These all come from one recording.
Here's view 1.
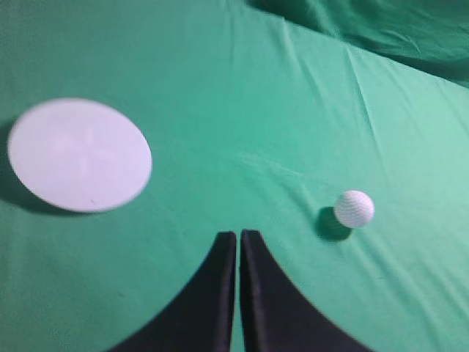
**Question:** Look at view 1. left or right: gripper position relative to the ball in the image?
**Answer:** Left

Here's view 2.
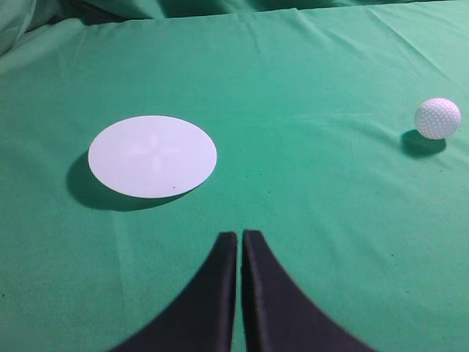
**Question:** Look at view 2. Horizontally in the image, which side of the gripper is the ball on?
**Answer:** Right

